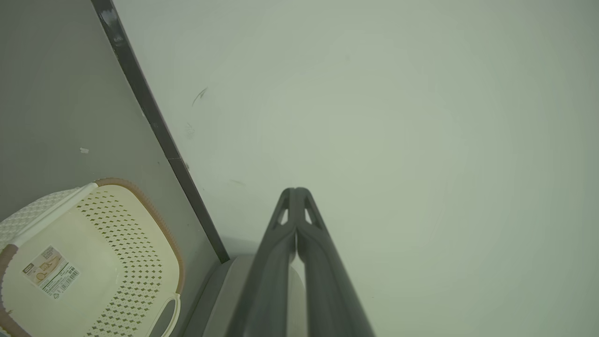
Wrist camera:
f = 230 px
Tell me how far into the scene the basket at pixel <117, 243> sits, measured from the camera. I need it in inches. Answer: 16.9 inches
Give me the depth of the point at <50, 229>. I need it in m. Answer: 0.341 metres
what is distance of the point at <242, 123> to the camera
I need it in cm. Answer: 55.7 centimetres
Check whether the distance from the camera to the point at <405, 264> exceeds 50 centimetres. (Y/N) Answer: Y
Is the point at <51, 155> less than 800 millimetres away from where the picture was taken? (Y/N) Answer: Y
